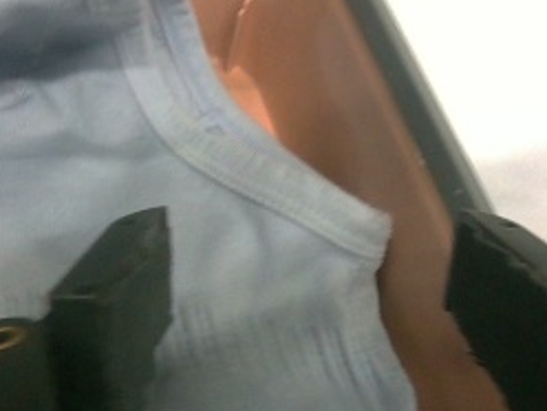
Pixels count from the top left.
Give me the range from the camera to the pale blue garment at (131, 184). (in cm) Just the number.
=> 14.4
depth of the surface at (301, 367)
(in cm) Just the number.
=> 12.3
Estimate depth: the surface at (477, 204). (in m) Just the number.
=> 0.125
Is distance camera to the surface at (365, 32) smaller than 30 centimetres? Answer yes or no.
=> Yes.
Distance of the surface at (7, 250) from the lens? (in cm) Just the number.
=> 12.5
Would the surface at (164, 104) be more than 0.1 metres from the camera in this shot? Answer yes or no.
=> Yes.
